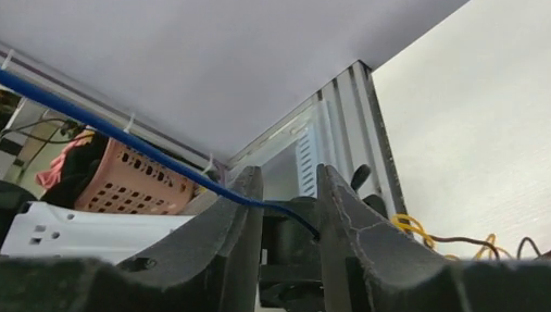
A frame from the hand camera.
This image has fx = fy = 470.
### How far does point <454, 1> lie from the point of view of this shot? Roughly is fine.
567 mm.

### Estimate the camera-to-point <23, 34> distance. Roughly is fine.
579 mm.

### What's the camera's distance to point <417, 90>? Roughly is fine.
523 mm.

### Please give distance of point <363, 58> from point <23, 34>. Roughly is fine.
436 mm.

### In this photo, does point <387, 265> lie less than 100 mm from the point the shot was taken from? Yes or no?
Yes.

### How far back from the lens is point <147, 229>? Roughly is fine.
373 mm.

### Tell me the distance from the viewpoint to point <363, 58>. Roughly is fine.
634 mm.

